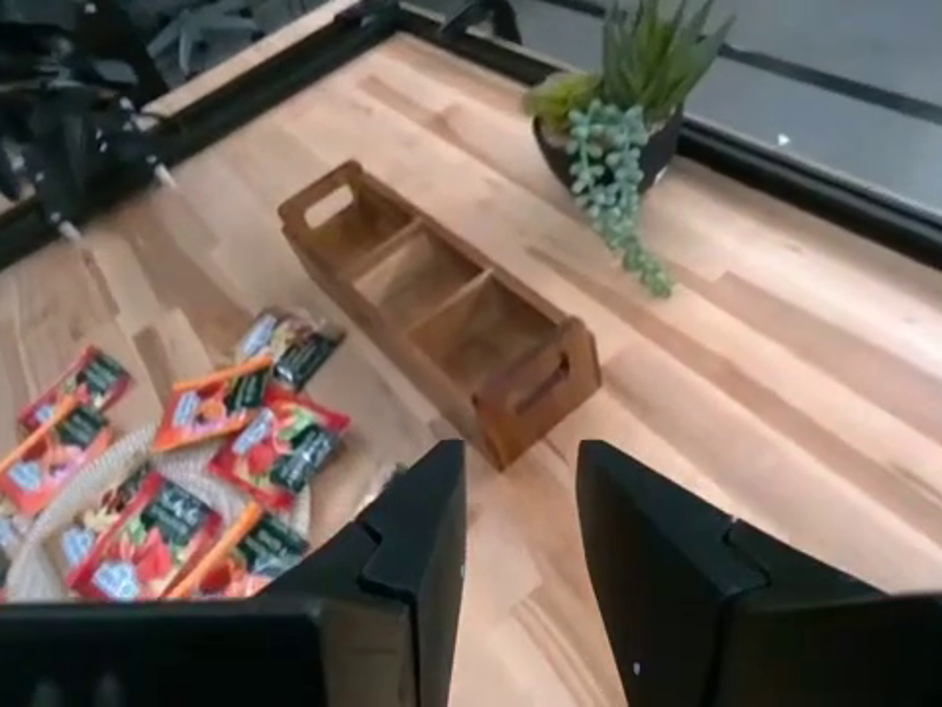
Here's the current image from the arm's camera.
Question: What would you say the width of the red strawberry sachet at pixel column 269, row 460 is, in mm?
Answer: Best guess: 65mm.

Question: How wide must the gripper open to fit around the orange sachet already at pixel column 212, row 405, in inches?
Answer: Around 2.9in across.

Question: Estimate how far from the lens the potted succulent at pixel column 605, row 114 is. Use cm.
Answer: Close to 39.4cm.

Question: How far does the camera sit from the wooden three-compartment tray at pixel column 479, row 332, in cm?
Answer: I'd estimate 39.4cm.

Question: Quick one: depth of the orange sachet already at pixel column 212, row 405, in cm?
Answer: Its depth is about 41.5cm.

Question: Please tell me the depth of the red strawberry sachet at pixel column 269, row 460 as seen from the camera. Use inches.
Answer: Approximately 14.8in.

